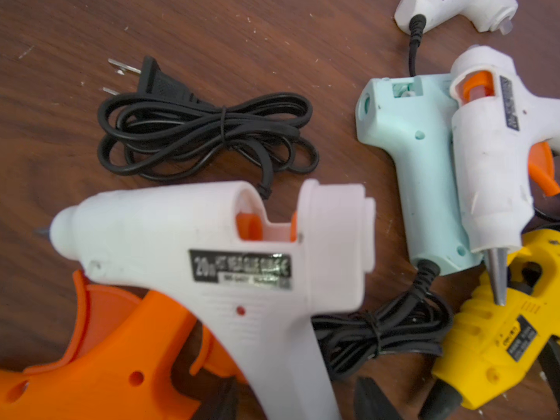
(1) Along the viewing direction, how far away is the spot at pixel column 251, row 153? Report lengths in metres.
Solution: 0.137 metres
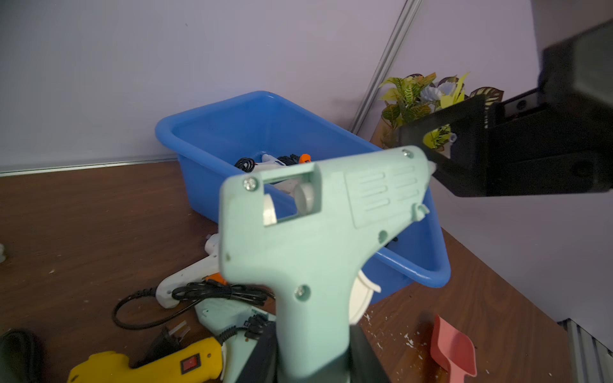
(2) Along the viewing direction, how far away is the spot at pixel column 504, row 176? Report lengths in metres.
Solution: 0.143 metres
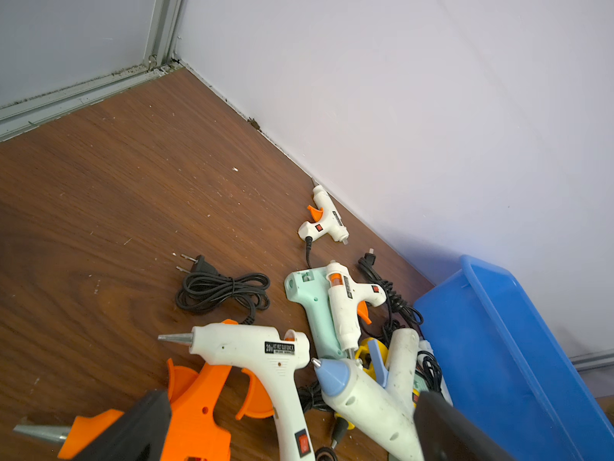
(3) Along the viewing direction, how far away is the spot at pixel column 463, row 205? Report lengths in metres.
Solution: 0.541 metres
